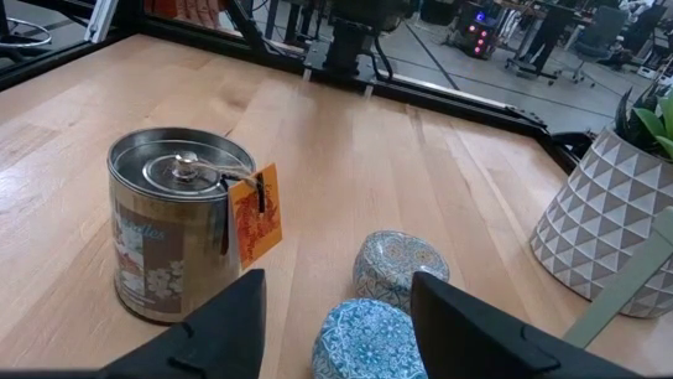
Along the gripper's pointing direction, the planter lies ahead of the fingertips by twenty centimetres.
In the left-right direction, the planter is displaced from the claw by twenty-four centimetres to the right.
